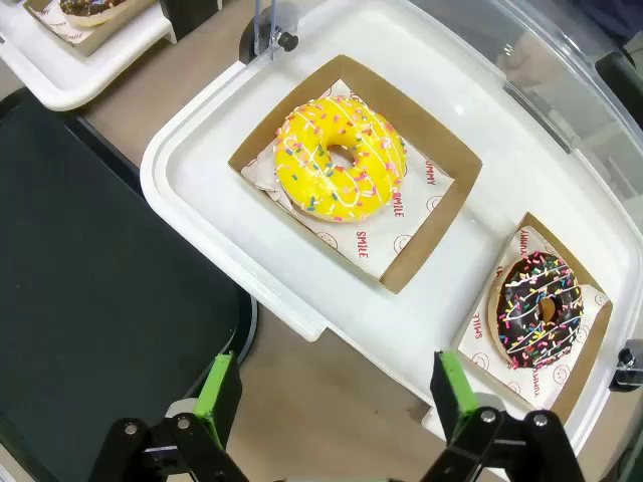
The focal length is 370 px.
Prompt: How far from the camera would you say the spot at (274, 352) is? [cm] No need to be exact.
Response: 24

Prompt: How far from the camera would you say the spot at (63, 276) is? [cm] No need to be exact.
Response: 24

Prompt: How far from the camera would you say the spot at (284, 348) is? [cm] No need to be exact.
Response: 24

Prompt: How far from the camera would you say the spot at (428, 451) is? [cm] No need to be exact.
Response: 23

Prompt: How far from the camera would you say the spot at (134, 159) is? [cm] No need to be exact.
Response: 24

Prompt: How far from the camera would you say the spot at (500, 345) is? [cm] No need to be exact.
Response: 21

